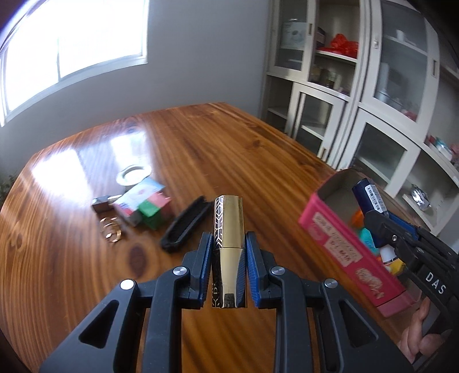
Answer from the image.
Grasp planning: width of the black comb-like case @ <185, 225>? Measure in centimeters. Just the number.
2.9
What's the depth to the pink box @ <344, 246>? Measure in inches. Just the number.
7.3
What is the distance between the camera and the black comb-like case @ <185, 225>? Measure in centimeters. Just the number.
22.5
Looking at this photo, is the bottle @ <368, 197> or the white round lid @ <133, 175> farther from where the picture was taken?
white round lid
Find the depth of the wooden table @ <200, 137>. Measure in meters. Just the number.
0.452
